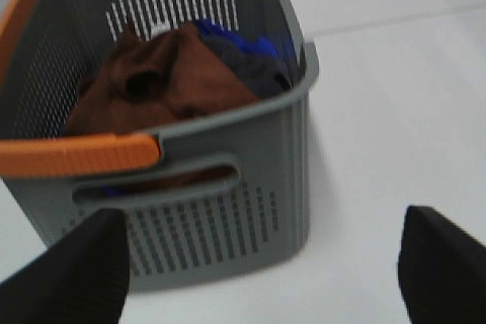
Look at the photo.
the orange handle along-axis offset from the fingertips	0.20 m
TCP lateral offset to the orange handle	left by 0.11 m
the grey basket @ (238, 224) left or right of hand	left
